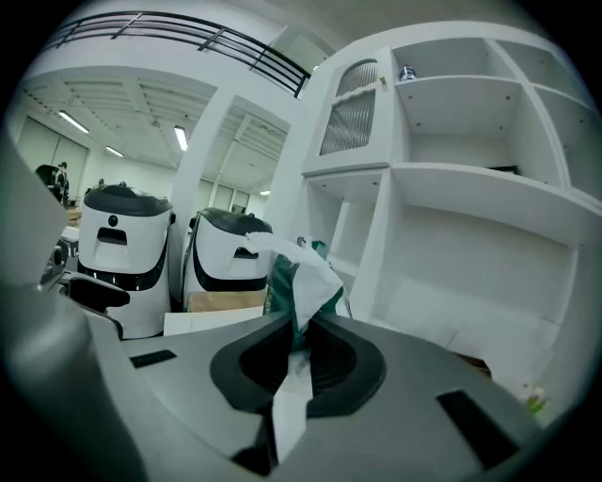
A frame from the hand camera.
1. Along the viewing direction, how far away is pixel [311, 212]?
20.0 inches.
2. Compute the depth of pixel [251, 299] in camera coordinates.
25.5 inches.
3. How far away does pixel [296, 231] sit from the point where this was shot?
19.3 inches.
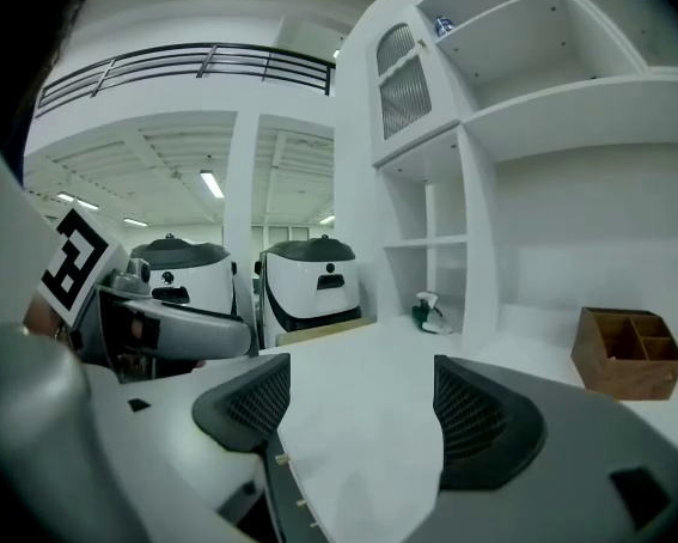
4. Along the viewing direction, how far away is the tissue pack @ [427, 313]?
16.8 inches.
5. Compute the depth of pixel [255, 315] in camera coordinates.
58.1 inches.
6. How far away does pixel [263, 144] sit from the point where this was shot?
82.3 inches.
